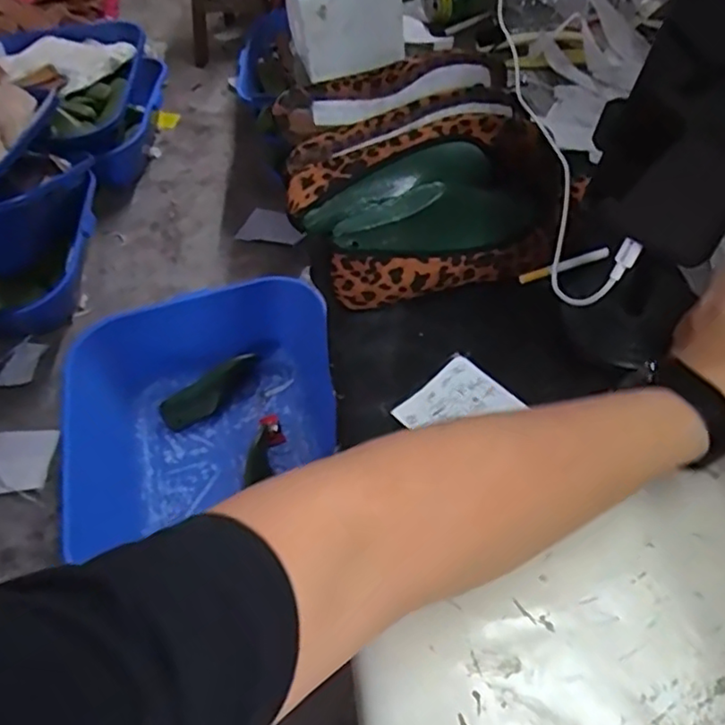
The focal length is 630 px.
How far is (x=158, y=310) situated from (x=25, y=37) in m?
1.28

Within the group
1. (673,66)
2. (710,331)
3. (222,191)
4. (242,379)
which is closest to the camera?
(673,66)

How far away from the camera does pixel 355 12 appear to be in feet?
2.26

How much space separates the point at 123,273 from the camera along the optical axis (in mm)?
1591

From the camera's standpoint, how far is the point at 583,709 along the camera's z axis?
0.34m

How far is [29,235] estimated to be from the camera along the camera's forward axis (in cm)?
135.9

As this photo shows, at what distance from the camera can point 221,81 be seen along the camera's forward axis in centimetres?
224.2

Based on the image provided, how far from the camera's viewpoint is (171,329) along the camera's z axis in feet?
4.25

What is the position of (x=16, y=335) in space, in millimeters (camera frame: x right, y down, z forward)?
(-796, -63, 1443)

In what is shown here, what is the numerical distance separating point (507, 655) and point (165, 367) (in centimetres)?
109.9

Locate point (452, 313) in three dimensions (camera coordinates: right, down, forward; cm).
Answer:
(7.5, -4.1, 52.6)

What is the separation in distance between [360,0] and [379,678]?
0.66 meters

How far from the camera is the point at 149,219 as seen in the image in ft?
5.62

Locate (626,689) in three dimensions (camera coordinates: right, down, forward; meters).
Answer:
(0.146, 0.181, 0.347)

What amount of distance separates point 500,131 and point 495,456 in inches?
14.28

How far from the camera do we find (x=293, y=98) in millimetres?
642

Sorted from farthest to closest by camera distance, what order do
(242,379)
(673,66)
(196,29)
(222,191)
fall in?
(196,29), (222,191), (242,379), (673,66)

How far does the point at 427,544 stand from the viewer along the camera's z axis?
279 mm

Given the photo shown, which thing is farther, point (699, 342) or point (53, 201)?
point (53, 201)

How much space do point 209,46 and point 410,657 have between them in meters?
2.49

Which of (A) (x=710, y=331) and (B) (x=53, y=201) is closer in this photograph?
(A) (x=710, y=331)

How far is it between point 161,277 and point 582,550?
1389 mm

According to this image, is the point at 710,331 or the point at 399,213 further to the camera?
the point at 399,213
